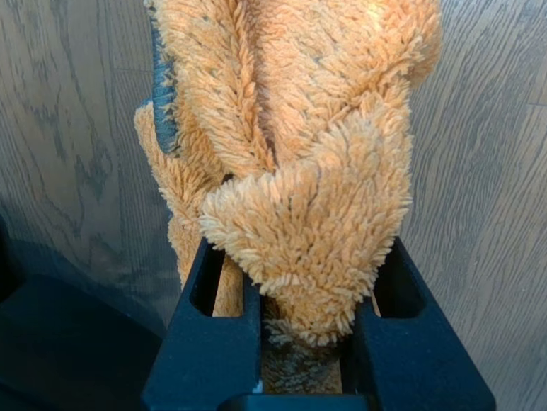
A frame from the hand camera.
Prompt: Say the depth of the point at (x=504, y=358). Use mm. A rough figure will do. Spell it out.
Response: four hundred ninety-eight millimetres

Prompt: how far is it the point at (x=466, y=127) to the point at (x=504, y=358)
Use mm. A rough figure will do. Spell it out.
Response: two hundred seventy millimetres

Prompt: Compute the depth of the point at (x=466, y=127) in camera coordinates. Use mm. A rough figure will do. Spell it out.
Response: three hundred eighty-one millimetres

Prompt: How much distance separates the camera from the point at (x=540, y=104)? Use mm. A rough figure will do. Spell it out.
Response: three hundred seventy millimetres

Prompt: what depth is the point at (x=52, y=91) at
Use mm. A rough figure will do. Spell it out.
Response: three hundred ninety-seven millimetres

